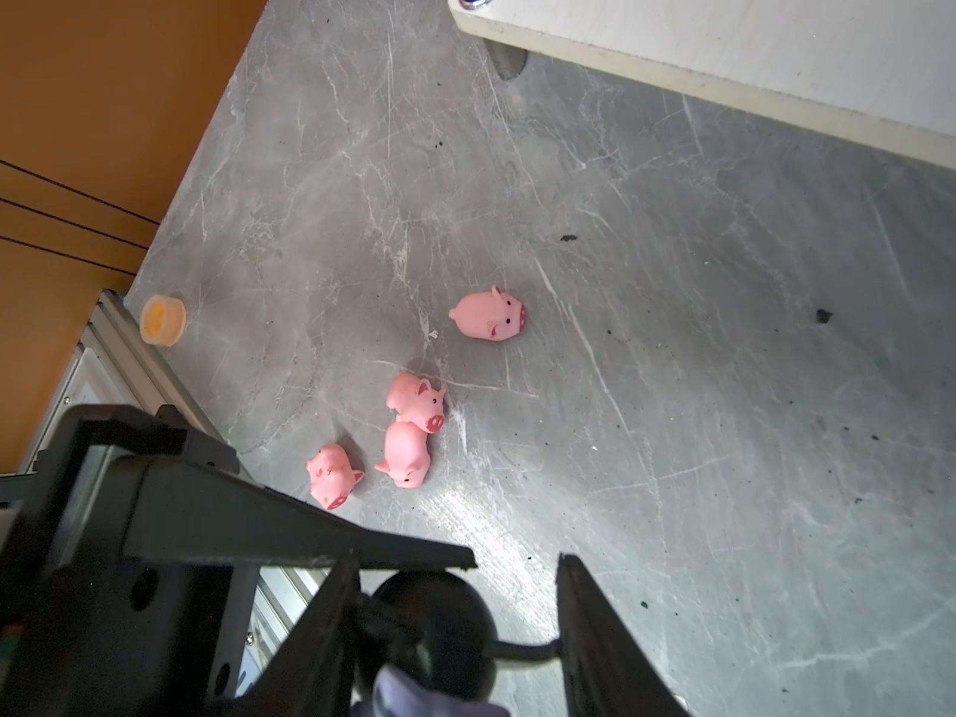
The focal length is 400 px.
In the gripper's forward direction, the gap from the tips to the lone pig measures 7.2 inches.
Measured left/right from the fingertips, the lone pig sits 0.9 inches to the right.
